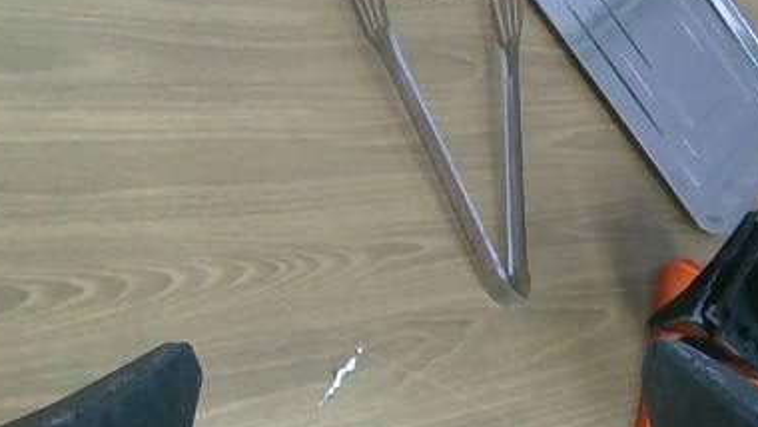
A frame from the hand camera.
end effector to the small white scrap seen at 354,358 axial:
19 cm
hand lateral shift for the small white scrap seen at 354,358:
left by 4 cm
